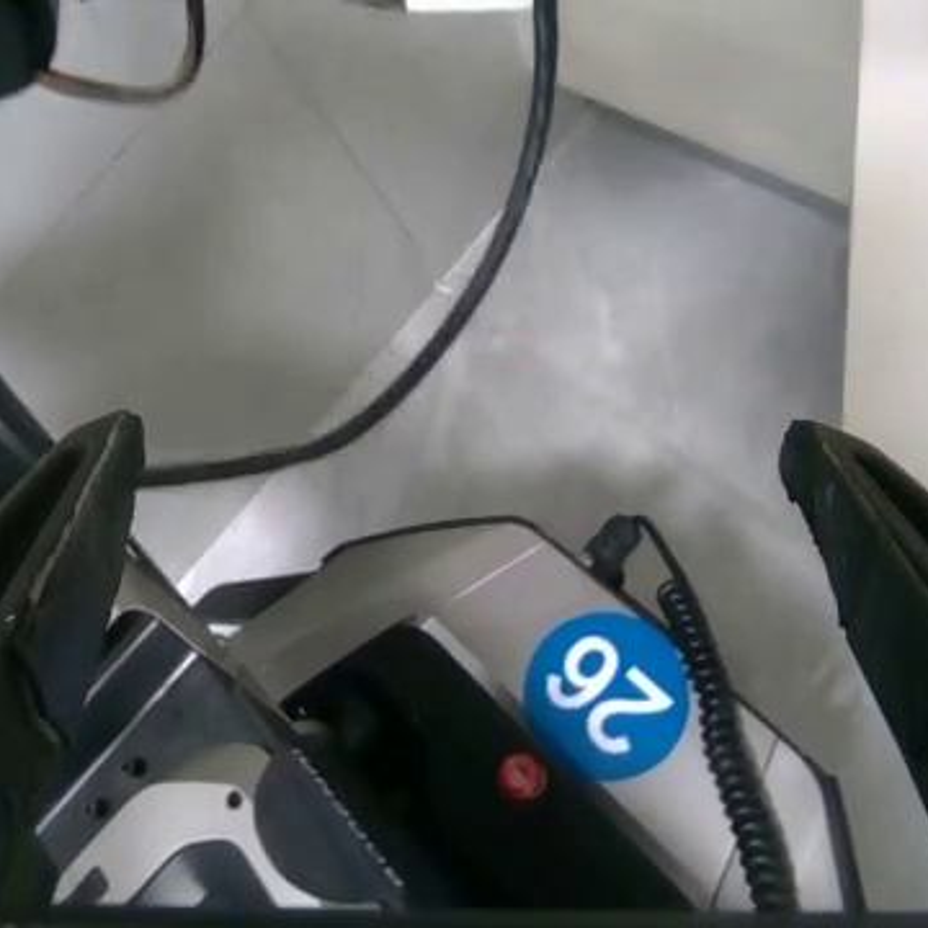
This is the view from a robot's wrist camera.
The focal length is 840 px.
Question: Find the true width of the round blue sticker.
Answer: Probably around 0.096 m.

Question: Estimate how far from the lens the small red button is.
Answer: Around 0.499 m.

